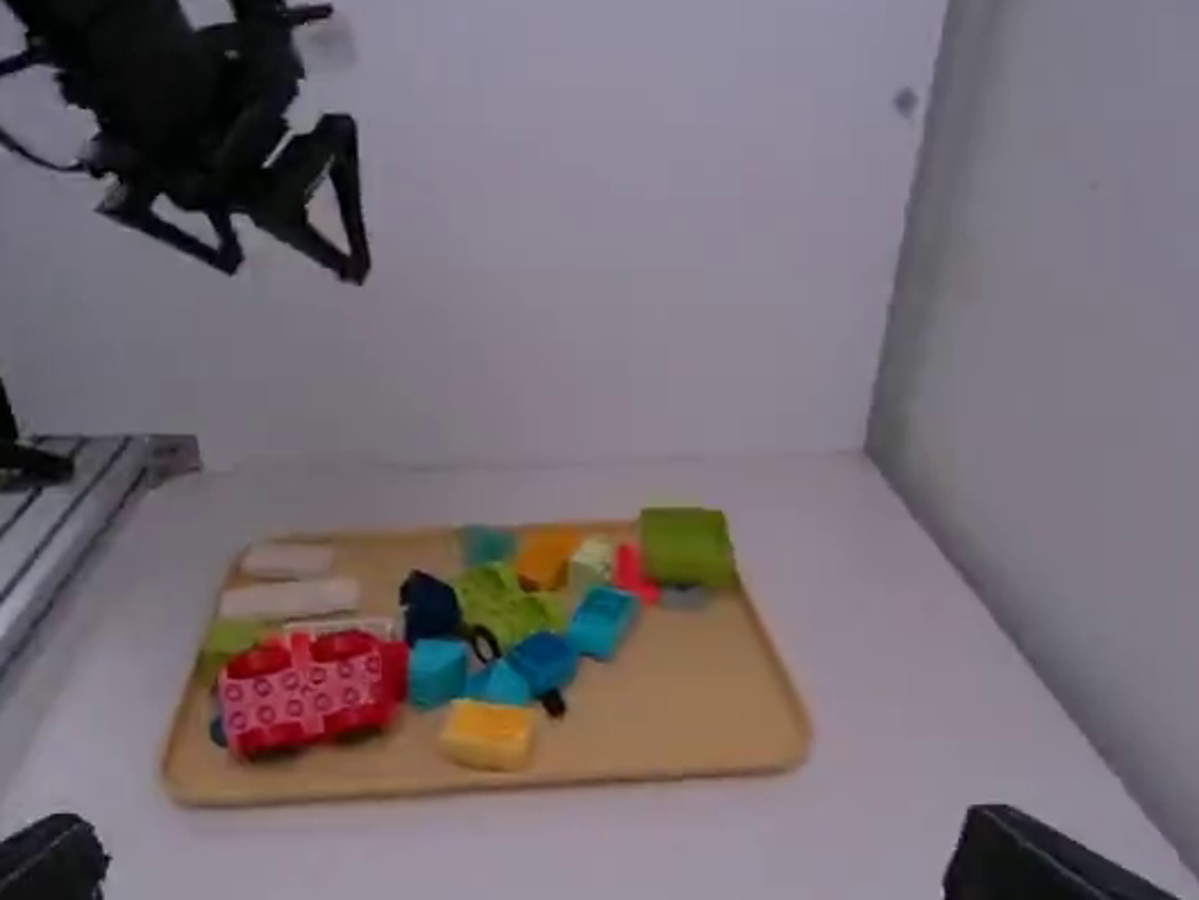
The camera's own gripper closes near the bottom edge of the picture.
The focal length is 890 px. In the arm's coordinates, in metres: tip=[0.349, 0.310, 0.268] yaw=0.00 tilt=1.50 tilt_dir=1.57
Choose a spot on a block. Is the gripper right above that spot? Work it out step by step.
Block: pixel (484, 737)
Where the gripper would land: below the image
Offset right in the image ≈ -0.025 m
Offset up in the image ≈ 0.312 m
Image right, in the arm's axes = (cos(yaw), sin(yaw)) = (cos(0.00), sin(0.00)) = (1.000, 0.000)
Image up, in the arm's axes = (-sin(yaw), cos(yaw)) = (0.000, 1.000)
Move = offset right × image right + offset up × image up = -0.025 × (1.000, 0.000) + 0.312 × (0.000, 1.000) = (-0.025, 0.312) m
Target = tip + move = (0.349, 0.310) + (-0.025, 0.312) = (0.324, 0.622) m
Length of the move = √((-0.025)² + 0.312²) = 0.313 m
Lined up (within 0.02 m)? 0.313 ≥ 0.02, so no
